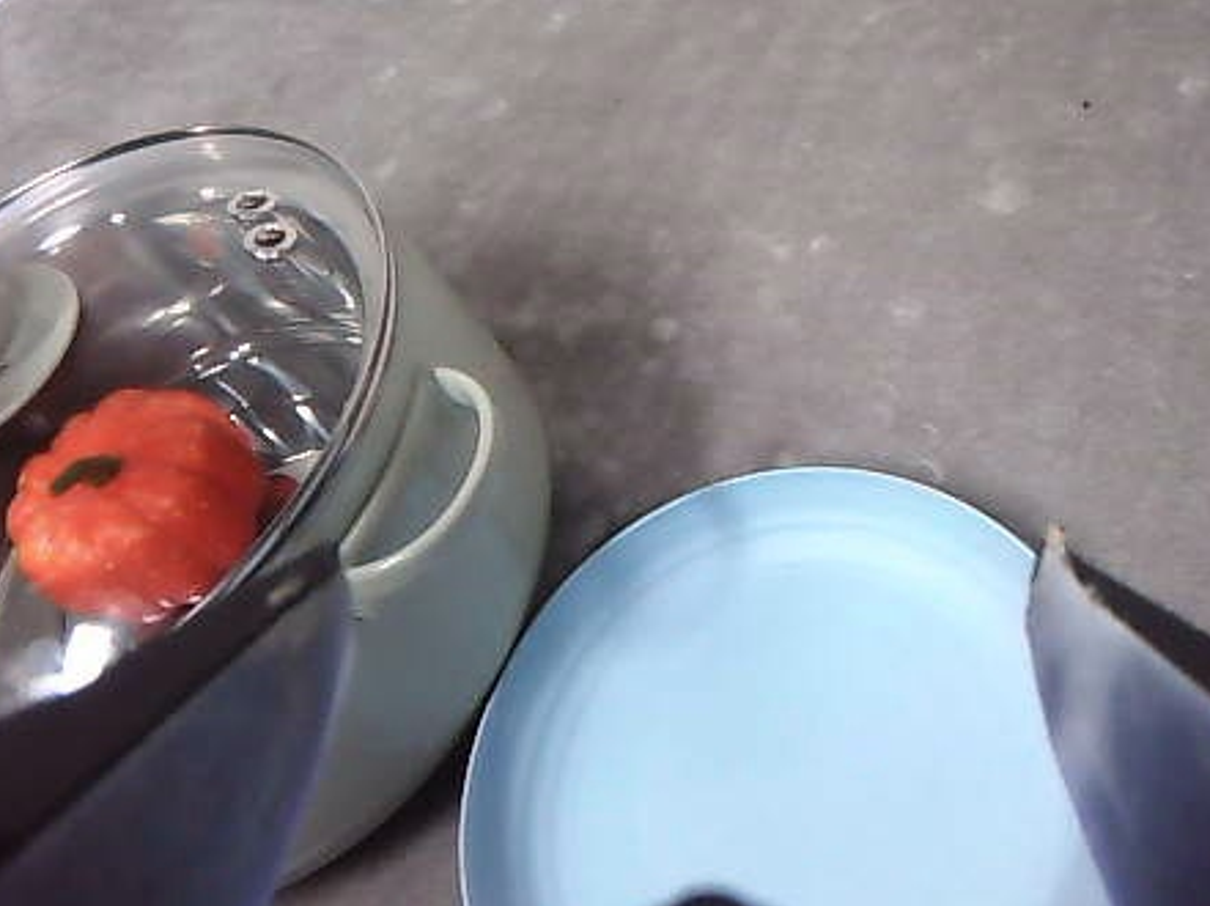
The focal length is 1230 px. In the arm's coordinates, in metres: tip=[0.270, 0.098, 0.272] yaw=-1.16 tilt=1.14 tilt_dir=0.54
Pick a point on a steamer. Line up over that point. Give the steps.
Steamer: at (481, 509)
Where the gripper would land: below the picture
Offset right in the picture: about -0.099 m
Offset up in the picture: about 0.124 m
Picture right, in the arm's axes = (cos(yaw), sin(yaw)) = (cos(-1.16), sin(-1.16)) = (0.399, -0.917)
Picture up, in the arm's axes = (-sin(yaw), cos(yaw)) = (0.917, 0.399)
Move = offset right * picture right + offset up * picture up = -0.099 * (0.399, -0.917) + 0.124 * (0.917, 0.399) = (0.074, 0.140) m
Target = tip + move = (0.270, 0.098) + (0.074, 0.140) = (0.344, 0.238) m
Distance to move = sqrt(0.074^2 + 0.140^2) = 0.158 m
Lined up already (within 0.02 m)? 0.158 >= 0.02, so no
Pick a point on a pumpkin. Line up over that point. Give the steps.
Pumpkin: at (135, 495)
Where the gripper would land: below the picture
Offset right in the picture: about -0.223 m
Offset up in the picture: about 0.158 m
Picture right, in the arm's axes = (cos(yaw), sin(yaw)) = (cos(-1.16), sin(-1.16)) = (0.399, -0.917)
Picture up, in the arm's axes = (-sin(yaw), cos(yaw)) = (0.917, 0.399)
Move = offset right * picture right + offset up * picture up = -0.223 * (0.399, -0.917) + 0.158 * (0.917, 0.399) = (0.056, 0.268) m
Target = tip + move = (0.270, 0.098) + (0.056, 0.268) = (0.326, 0.366) m
Distance to move = sqrt(0.056^2 + 0.268^2) = 0.274 m
Lined up already (within 0.02 m)? 0.274 >= 0.02, so no
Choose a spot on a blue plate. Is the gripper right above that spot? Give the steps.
Blue plate: at (794, 737)
Where the gripper would land: below the picture
Offset right in the picture: about -0.035 m
Offset up in the picture: about 0.099 m
Picture right, in the arm's axes = (cos(yaw), sin(yaw)) = (cos(-1.16), sin(-1.16)) = (0.399, -0.917)
Picture up, in the arm's axes = (-sin(yaw), cos(yaw)) = (0.917, 0.399)
Move = offset right * picture right + offset up * picture up = -0.035 * (0.399, -0.917) + 0.099 * (0.917, 0.399) = (0.077, 0.072) m
Target = tip + move = (0.270, 0.098) + (0.077, 0.072) = (0.347, 0.170) m
Distance to move = sqrt(0.077^2 + 0.072^2) = 0.105 m
Lined up (within 0.02 m)? 0.105 >= 0.02, so no
